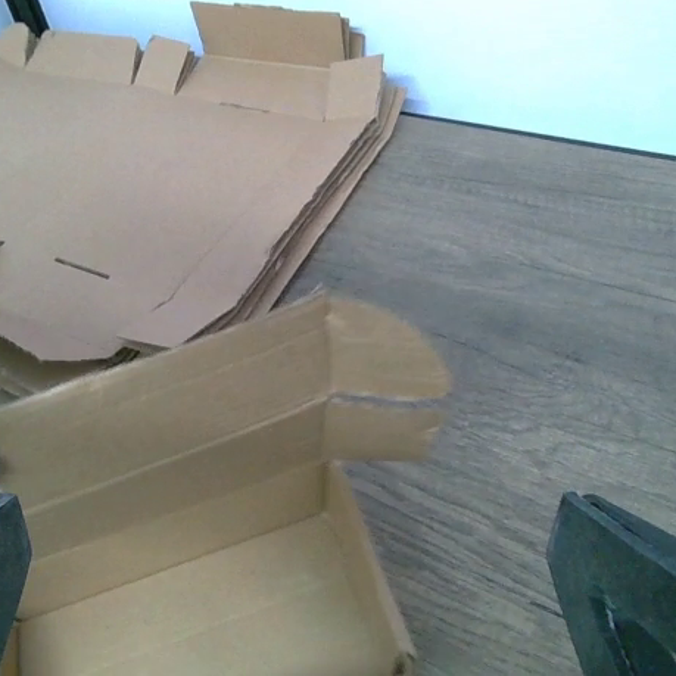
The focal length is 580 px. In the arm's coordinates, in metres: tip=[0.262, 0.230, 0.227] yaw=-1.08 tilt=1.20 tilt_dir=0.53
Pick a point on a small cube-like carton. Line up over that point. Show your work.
Small cube-like carton: pixel (203, 550)
Where the gripper would land: below the image
Gap right in the image ≈ -0.062 m
Gap up in the image ≈ 0.074 m
Image right, in the arm's axes = (cos(yaw), sin(yaw)) = (cos(-1.08), sin(-1.08)) = (0.471, -0.882)
Image up, in the arm's axes = (-sin(yaw), cos(yaw)) = (0.882, 0.471)
Move = gap right · image right + gap up · image up = -0.062 · (0.471, -0.882) + 0.074 · (0.882, 0.471) = (0.036, 0.090) m
Goal = tip + move = (0.262, 0.230) + (0.036, 0.090) = (0.298, 0.320) m
Length of the move = √(0.036² + 0.090²) = 0.097 m
Lined up already (within 0.02 m)? 0.097 ≥ 0.02, so no
